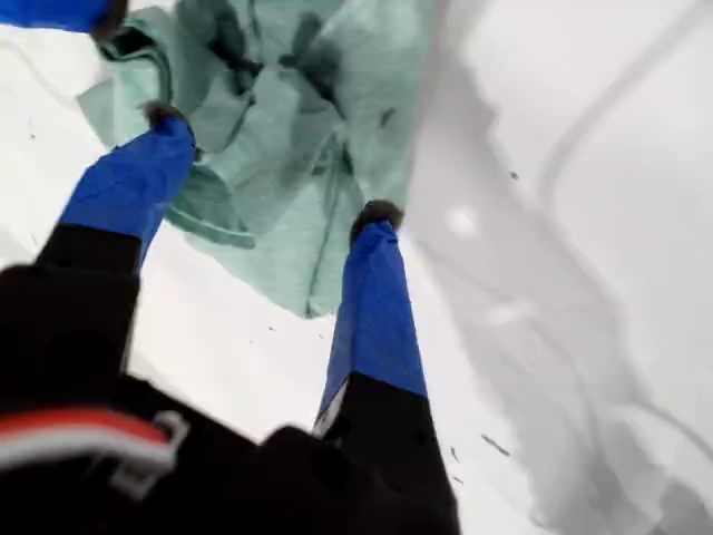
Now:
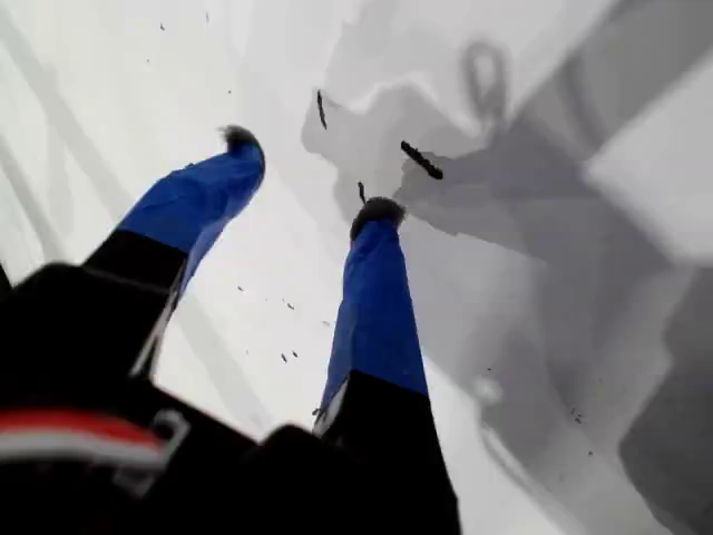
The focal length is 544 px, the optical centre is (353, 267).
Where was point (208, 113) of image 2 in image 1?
[308, 356]
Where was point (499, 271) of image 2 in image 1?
[540, 454]
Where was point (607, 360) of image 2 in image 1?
[603, 494]
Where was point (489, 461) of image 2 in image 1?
out of view
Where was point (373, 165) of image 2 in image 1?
[453, 398]
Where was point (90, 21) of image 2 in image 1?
[176, 284]
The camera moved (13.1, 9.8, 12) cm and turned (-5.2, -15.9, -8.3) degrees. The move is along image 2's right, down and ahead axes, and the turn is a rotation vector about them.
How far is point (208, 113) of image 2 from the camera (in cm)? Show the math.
Same point in image 1: (308, 356)
Lens distortion: small
Without the rotation = (308, 356) rotated by (5.2, 15.9, 8.3) degrees = (451, 310)
Parallax in x = 451 - 208 = 243 px
Pixels from centre = 451 - 353 = 98 px
Depth = (focal length * move right - pixels from centre * move ahead) / parallax = (544 * 13.1 - 98 * 12) / 243 = (7126.4 - 1176) / 243 = 5950.4 / 243 = 24.5 cm
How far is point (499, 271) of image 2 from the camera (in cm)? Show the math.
Same point in image 1: (540, 454)
Lens distortion: small
Without the rotation = (540, 454) rotated by (5.2, 15.9, 8.3) degrees = (691, 461)
Parallax in x = 691 - 499 = 192 px
Pixels from centre = 691 - 353 = 338 px
Depth = (focal length * move right - pixels from centre * move ahead) / parallax = (544 * 13.1 - 338 * 12) / 192 = (7126.4 - 4056) / 192 = 3070.4 / 192 = 16.0 cm
